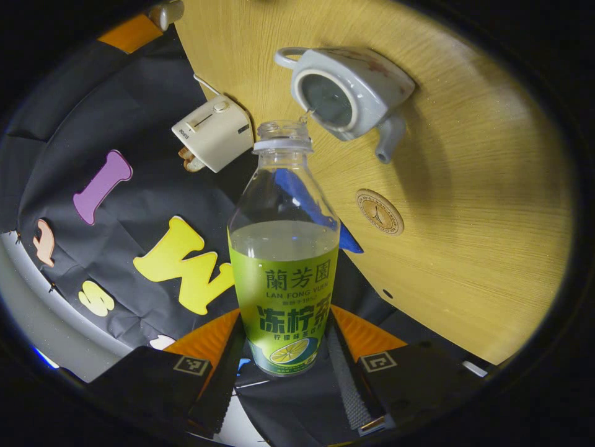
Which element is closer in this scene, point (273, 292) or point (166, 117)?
point (273, 292)

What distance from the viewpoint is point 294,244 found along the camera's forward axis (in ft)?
0.261

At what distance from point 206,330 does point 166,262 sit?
578mm

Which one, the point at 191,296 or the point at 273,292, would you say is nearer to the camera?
the point at 273,292

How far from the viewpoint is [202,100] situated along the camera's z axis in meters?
0.468

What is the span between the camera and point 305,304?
0.087 m

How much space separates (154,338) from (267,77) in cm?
110.6

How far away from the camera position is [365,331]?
3.76 inches

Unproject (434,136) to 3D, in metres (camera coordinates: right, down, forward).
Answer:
(0.126, -0.089, 0.128)

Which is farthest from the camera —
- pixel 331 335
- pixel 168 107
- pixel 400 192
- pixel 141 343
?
pixel 141 343

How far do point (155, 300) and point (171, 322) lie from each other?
130mm

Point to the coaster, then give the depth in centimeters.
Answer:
(379, 212), 32.5 centimeters

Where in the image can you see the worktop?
(474, 205)

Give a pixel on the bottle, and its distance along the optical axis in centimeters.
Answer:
(283, 261), 7.8 centimeters

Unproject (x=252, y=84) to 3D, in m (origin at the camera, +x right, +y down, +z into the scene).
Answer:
(-0.074, -0.287, 0.265)

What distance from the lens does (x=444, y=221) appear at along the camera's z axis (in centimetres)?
20.0

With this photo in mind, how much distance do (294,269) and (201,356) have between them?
2.73 inches

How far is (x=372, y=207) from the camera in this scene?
1.095ft

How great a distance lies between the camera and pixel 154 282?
53.0cm

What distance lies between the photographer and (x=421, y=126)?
0.131m

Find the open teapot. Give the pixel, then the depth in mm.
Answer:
[347,93], 90 mm
